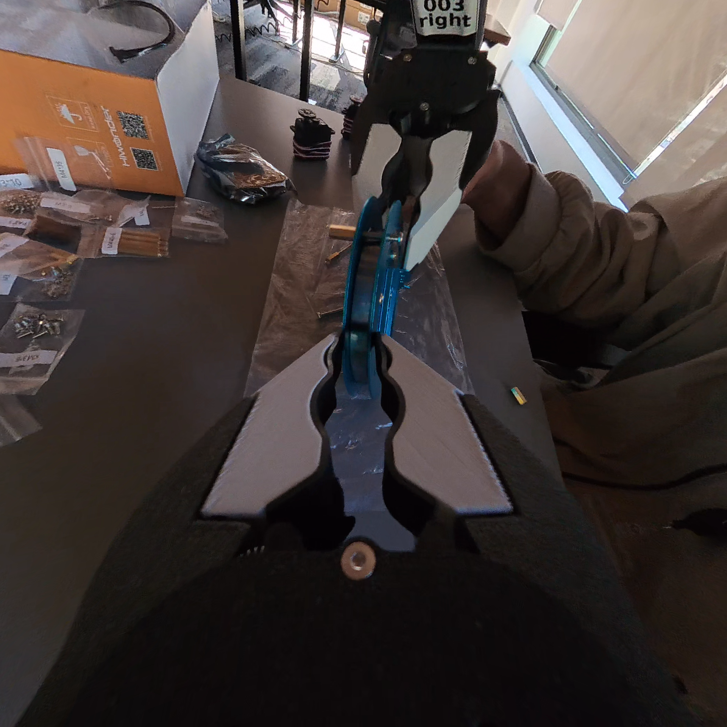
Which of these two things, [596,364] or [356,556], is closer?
[356,556]

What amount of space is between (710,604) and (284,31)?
16.052 ft

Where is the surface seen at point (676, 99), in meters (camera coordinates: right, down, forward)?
(1.760, -1.488, 1.716)

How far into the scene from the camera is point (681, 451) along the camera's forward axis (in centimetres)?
27.9

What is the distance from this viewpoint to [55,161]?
0.818 ft

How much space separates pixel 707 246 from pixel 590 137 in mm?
2947

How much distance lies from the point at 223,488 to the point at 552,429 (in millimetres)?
411

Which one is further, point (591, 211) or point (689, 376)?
point (591, 211)

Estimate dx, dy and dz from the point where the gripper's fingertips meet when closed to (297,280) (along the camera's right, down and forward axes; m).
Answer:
(-0.059, -0.060, 0.120)

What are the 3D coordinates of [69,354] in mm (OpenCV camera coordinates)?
(-184, -5, 191)

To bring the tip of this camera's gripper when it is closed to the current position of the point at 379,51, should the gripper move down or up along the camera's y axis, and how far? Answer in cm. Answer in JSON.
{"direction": "up", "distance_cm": 165.5}

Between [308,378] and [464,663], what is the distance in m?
0.08

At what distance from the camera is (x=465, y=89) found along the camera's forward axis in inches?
7.71

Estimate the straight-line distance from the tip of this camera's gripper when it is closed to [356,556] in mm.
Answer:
111

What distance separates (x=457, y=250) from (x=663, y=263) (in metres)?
0.21

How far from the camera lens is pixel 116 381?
189 mm

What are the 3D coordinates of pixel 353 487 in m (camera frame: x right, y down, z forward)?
(-0.006, 0.076, 0.188)

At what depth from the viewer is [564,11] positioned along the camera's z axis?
2985 millimetres

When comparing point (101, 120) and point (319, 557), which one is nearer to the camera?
point (319, 557)

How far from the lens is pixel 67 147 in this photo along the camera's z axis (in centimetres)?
24.5

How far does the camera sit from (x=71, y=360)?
0.19 metres

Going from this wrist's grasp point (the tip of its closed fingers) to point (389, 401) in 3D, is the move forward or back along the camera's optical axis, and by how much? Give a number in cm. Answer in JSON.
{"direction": "back", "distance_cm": 4.5}

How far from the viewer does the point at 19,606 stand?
0.426ft

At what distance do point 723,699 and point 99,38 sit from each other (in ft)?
2.46

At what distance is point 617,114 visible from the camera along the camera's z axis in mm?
2108

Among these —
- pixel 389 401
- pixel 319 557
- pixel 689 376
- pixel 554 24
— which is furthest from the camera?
pixel 554 24

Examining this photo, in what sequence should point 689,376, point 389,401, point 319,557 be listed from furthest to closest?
point 689,376 > point 389,401 > point 319,557
